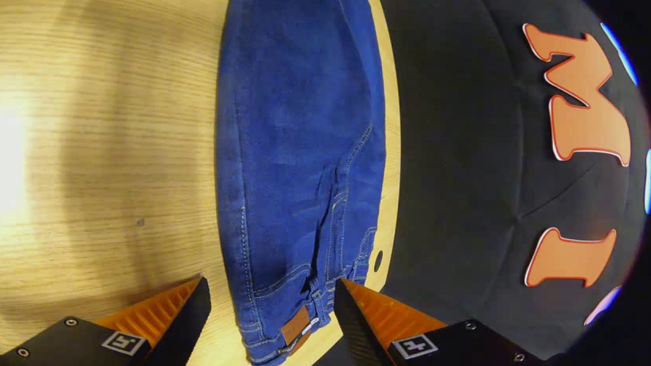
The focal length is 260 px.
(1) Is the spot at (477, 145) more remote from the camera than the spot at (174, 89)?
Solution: yes
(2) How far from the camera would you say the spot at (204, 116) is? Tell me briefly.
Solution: Looks like 11.9 cm.
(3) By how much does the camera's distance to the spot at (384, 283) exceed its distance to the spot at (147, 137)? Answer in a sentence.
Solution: It's 48.5 cm deeper.
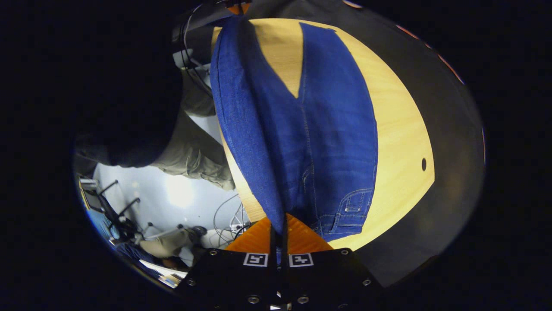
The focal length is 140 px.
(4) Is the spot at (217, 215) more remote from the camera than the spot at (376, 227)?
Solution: yes
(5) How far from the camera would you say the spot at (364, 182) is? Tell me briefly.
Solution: Looks like 21.2 cm.
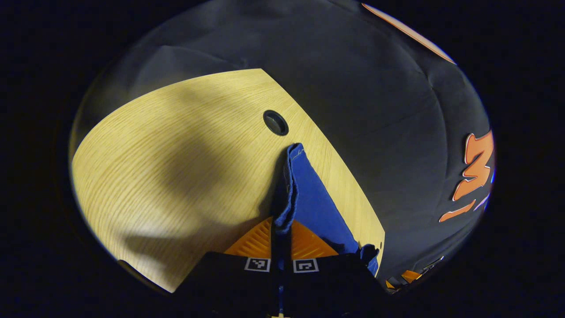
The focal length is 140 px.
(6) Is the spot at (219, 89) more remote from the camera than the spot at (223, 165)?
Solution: yes
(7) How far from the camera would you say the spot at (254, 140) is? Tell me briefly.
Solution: Looks like 18.5 cm.
